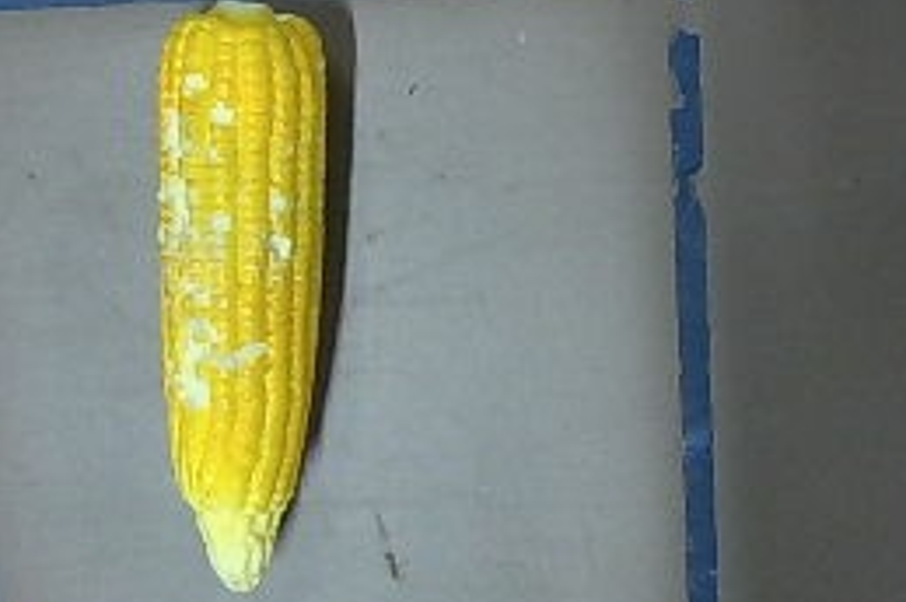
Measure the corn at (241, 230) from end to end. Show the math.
Actual span ≈ 18.1 cm
Edge pixels: (241, 5), (241, 589)
Apparent span = 589 - 5 = 584 px
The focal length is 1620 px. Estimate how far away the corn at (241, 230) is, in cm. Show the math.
Distance = focal length * actual span / apparent span = 1620 * 18.1 / 584 = 50.2 cm
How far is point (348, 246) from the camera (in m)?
0.515
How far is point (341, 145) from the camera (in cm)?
51.0
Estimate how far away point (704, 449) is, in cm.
52.4
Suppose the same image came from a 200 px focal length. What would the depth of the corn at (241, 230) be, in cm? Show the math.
Distance = focal length * actual span / apparent span = 200 * 18.1 / 584 = 6.2 cm
